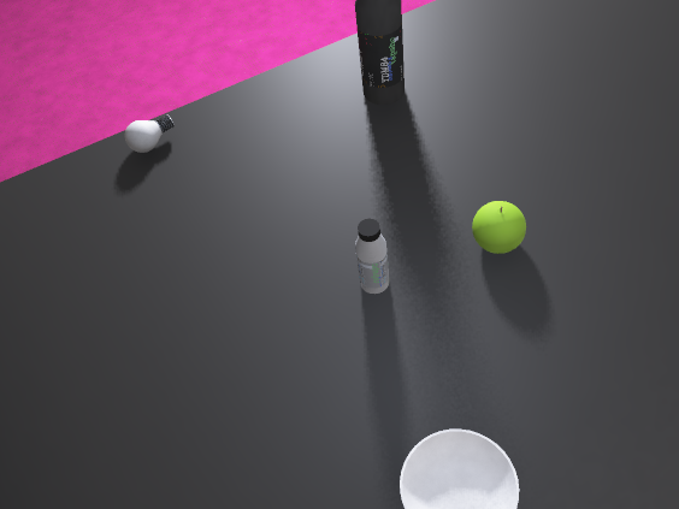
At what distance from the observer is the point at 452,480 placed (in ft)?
2.890

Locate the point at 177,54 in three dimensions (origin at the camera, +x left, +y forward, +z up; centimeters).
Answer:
(59.3, 263.9, 73.2)

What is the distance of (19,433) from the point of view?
38.73 inches

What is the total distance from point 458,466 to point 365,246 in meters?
0.308

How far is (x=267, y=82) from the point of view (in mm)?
1361

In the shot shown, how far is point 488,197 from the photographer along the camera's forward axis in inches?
44.95

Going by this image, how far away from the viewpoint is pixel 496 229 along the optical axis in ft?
3.359

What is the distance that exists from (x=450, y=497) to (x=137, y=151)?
2.567ft

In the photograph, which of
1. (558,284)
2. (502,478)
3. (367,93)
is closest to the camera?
(502,478)

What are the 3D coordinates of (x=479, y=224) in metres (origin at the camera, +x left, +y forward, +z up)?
(-0.204, 1.039, 0.044)

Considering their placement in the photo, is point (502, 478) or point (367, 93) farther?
point (367, 93)

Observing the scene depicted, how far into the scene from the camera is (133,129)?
4.067 ft

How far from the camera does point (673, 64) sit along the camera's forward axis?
1.280m

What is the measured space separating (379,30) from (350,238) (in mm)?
346

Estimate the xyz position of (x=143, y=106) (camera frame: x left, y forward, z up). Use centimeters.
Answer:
(67.4, 248.8, 51.1)

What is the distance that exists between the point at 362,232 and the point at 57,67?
211.7 centimetres

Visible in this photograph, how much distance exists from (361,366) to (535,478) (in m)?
0.266

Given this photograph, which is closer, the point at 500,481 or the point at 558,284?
the point at 500,481

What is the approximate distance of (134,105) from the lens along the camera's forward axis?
2497mm

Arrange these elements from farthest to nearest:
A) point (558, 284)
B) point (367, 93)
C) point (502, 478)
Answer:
point (367, 93) > point (558, 284) > point (502, 478)

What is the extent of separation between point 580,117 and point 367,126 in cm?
36.8

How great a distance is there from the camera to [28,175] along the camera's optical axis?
50.29 inches
